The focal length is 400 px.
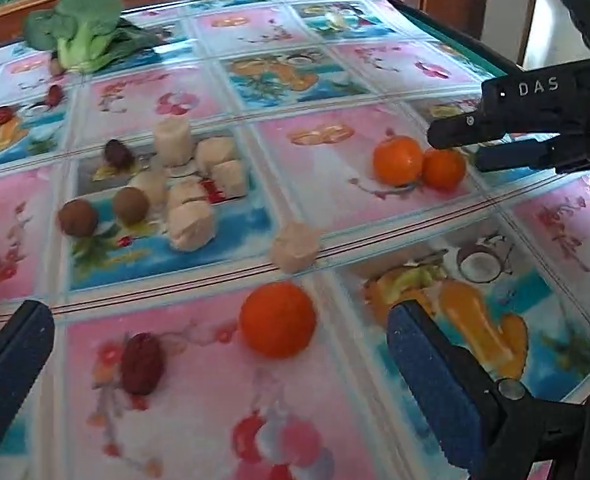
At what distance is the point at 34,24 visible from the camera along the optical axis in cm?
32.3

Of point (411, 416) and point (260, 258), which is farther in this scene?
point (260, 258)

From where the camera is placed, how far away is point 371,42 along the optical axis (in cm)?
45.6

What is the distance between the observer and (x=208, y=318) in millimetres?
189

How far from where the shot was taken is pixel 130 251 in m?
0.214

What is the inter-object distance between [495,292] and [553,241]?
2.98 inches

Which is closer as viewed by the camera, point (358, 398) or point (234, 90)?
point (358, 398)

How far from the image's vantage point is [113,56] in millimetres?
387

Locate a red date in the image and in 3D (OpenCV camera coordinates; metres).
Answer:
(141, 364), at (-0.064, 0.055, 0.156)

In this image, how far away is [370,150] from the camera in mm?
290

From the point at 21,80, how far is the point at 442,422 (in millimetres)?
532

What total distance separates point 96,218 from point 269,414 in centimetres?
15.1

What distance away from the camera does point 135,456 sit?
138mm

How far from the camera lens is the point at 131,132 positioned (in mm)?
295

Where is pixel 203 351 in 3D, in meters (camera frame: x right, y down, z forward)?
(-0.041, 0.053, 0.177)

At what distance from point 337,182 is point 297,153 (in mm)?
40

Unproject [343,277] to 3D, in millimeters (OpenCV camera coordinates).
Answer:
(26, 20, 212)

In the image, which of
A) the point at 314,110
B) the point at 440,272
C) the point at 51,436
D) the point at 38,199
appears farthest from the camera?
the point at 314,110

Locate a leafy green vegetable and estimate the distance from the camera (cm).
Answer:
(79, 26), 34.0 cm
